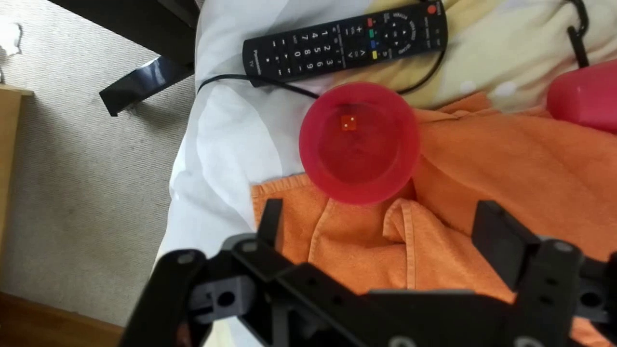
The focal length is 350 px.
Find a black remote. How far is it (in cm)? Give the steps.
Location: (302, 53)
Endpoints: (244, 65), (446, 23)
Apparent span = √((446 - 244)² + (65 - 23)²) = 206 px
Physical span ≈ 21.3 cm
Depth = focal length · physical span / apparent span = 350 · 21.3 / 206 = 36.2 cm
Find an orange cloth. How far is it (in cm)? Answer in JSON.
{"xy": [534, 163], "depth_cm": 32.5}
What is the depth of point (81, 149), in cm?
112.7
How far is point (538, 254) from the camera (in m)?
0.111
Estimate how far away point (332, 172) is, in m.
0.392
